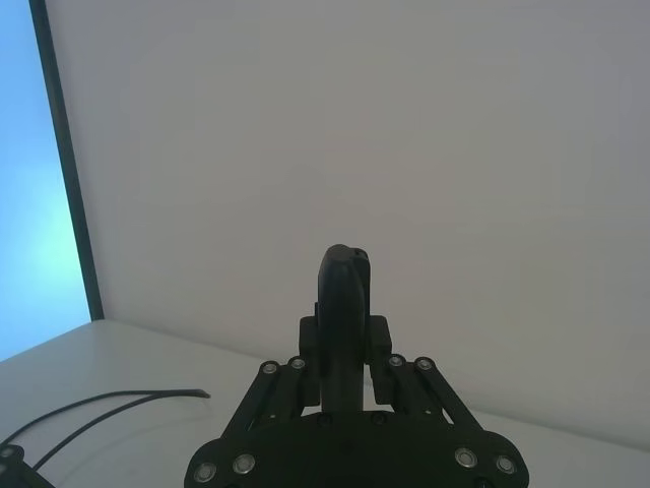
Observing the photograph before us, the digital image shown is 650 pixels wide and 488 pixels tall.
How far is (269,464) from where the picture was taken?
9.8 centimetres

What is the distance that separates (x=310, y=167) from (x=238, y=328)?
0.288 metres

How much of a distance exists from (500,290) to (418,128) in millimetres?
207

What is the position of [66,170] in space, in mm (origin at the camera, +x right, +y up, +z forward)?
(-458, 130, 695)

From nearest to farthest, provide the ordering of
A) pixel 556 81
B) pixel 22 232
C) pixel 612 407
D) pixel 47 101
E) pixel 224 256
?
pixel 556 81
pixel 612 407
pixel 224 256
pixel 47 101
pixel 22 232

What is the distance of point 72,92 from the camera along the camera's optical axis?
65.0 centimetres

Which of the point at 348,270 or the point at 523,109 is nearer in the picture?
the point at 348,270

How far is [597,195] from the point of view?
1.303 feet

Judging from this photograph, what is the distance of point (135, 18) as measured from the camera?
56.4cm

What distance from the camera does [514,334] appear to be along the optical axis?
0.464 meters

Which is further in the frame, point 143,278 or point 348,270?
point 143,278

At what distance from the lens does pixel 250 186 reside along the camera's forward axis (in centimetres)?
55.8

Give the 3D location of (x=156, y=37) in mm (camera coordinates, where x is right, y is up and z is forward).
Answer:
(-240, 291, 557)

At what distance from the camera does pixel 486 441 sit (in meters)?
0.103

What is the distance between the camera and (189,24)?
20.92 inches

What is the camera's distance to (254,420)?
12.7 centimetres

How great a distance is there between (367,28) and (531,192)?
0.834 ft

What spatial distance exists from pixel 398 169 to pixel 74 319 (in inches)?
27.20

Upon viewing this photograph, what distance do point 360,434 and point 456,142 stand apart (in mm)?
391

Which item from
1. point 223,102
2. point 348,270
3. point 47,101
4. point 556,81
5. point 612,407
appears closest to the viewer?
point 348,270

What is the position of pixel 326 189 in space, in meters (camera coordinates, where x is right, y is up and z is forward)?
(-0.001, 0.070, 0.512)

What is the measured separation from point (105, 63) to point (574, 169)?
65.8 cm

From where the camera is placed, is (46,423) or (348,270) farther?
(46,423)
